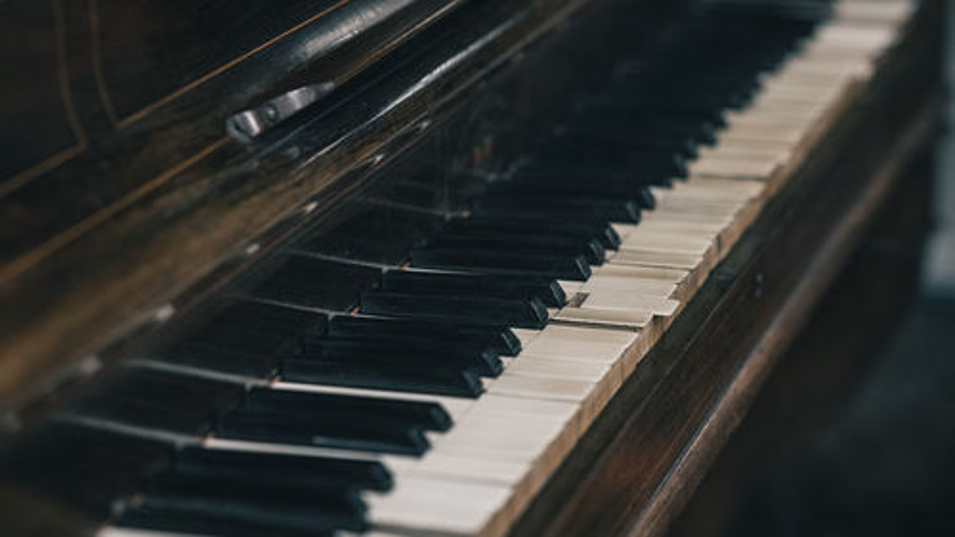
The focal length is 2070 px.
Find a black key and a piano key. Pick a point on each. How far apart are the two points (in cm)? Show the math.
Black key: at (256, 501), depth ≈ 73.2 cm
Piano key: at (283, 467), depth ≈ 75.3 cm
Difference across the image ≈ 1.2 cm
Depth difference = 75.3 − 73.2 = 2.1 cm
Straight-line distance = √(difference across the image² + depth difference²) = √(1.2² + 2.1²) = 2.4 cm
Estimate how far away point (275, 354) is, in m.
0.836
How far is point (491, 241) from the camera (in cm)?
97.1
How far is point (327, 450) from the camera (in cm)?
77.1
